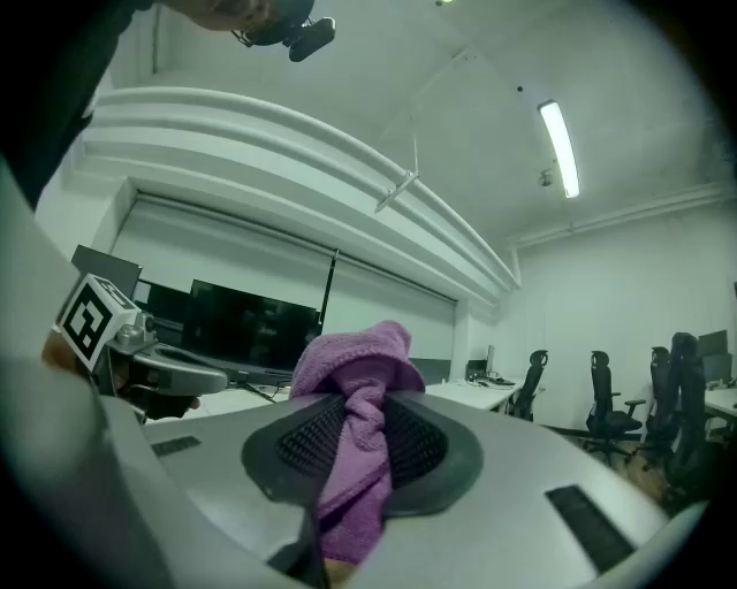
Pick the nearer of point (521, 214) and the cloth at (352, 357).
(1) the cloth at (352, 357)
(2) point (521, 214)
1
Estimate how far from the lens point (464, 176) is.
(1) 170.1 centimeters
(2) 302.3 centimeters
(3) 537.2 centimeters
1
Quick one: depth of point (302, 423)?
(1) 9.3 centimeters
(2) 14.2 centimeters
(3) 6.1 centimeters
3
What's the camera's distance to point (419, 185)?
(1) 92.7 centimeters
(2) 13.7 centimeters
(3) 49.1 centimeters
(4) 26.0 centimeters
1
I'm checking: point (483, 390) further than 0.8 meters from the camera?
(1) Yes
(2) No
1
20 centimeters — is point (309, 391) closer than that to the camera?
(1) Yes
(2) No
1
